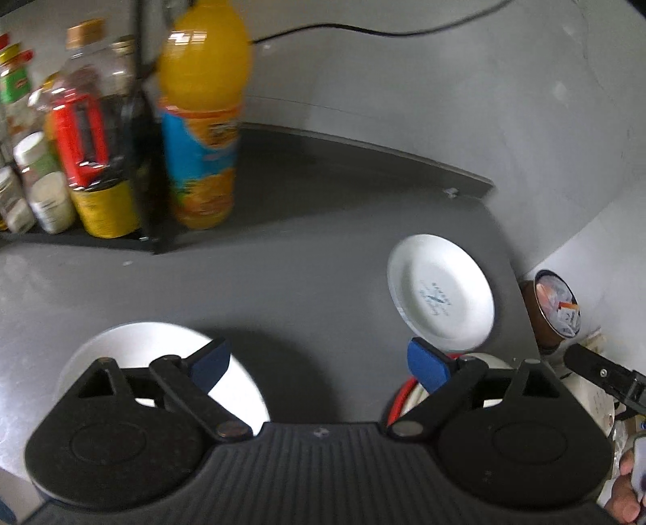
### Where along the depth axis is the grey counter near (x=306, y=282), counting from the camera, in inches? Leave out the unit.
13.9

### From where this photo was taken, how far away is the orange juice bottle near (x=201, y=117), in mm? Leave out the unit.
217

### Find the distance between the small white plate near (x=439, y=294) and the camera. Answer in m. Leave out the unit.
0.391

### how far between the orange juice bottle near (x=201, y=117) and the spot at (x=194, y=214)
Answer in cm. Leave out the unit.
12.7

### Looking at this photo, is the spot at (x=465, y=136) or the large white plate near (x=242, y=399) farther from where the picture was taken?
spot at (x=465, y=136)

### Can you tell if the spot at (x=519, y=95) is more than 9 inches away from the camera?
yep

